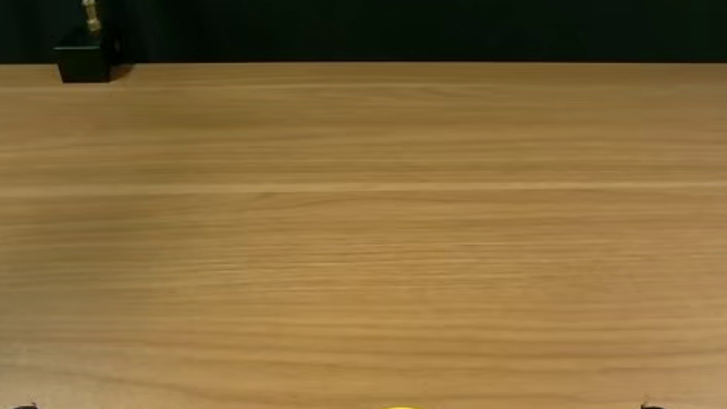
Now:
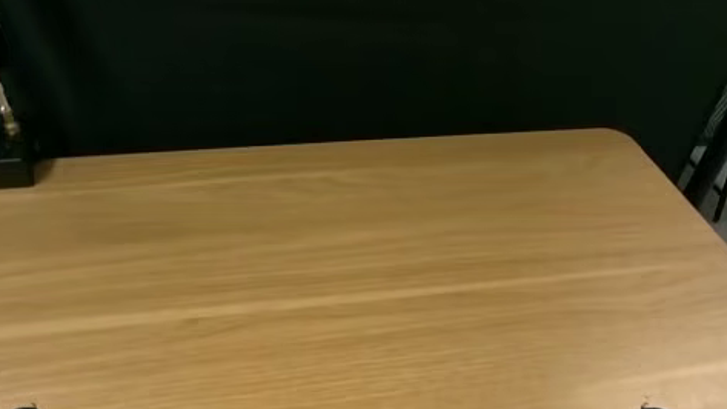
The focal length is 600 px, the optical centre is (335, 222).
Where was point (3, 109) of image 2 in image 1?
[87, 0]
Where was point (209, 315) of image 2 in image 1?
[289, 191]
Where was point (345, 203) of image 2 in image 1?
[448, 109]
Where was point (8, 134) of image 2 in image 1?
[89, 30]
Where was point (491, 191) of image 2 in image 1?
[620, 107]
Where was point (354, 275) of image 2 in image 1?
[460, 167]
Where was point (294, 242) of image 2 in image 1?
[389, 136]
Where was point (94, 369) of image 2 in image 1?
[151, 229]
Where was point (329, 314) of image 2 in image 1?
[432, 198]
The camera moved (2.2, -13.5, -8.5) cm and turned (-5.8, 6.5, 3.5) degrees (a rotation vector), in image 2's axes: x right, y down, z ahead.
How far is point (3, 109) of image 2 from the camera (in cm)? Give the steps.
Same point in image 1: (87, 0)
Lens distortion: small
Without the rotation = (87, 0) rotated by (5.8, -6.5, -3.5) degrees = (-27, -68)
Shift in y = -68 - 109 = -177 px
Pixels from centre = -68 - 222 = -290 px
Depth = (focal length * move down - pixels from centre * move ahead) / shift = (600 * (-13.5) - (-290) * (-8.5)) / (-177) = (-8100 - 2465) / (-177) = -10565 / (-177) = 59.7 cm
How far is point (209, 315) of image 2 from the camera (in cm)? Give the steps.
Same point in image 1: (289, 191)
Lens distortion: small
Without the rotation = (289, 191) rotated by (5.8, -6.5, -3.5) degrees = (215, 134)
Shift in y = 134 - 315 = -181 px
Pixels from centre = 134 - 222 = -88 px
Depth = (focal length * move down - pixels from centre * move ahead) / shift = (600 * (-13.5) - (-88) * (-8.5)) / (-181) = (-8100 - 748) / (-181) = -8848 / (-181) = 48.9 cm
